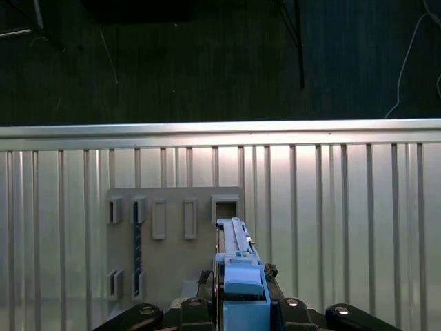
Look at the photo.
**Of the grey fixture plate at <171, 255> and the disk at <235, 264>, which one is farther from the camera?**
grey fixture plate

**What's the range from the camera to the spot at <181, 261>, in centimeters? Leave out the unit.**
40.6

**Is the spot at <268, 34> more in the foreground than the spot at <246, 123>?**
No.

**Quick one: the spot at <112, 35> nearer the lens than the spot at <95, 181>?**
No.

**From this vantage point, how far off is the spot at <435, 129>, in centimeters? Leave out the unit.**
41.9

